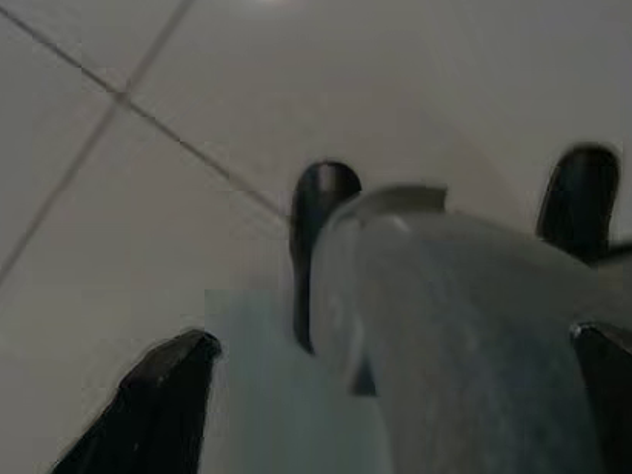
What's the range from the camera to the spot at pixel (x=49, y=222)?
59.6 centimeters
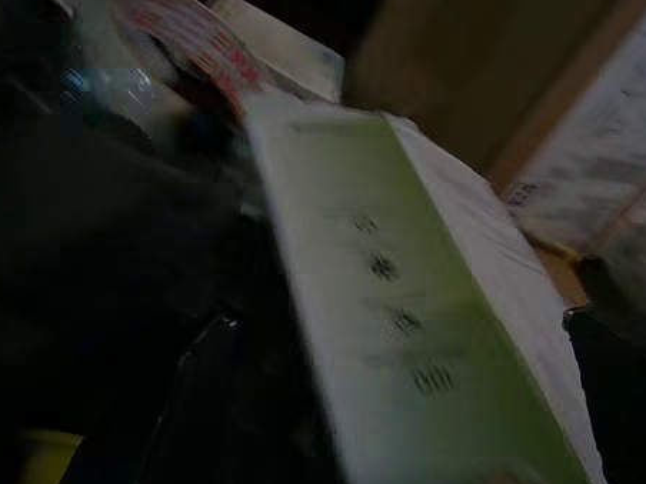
What's the range from the camera to the spot at pixel (x=286, y=226)?
15.6 centimeters
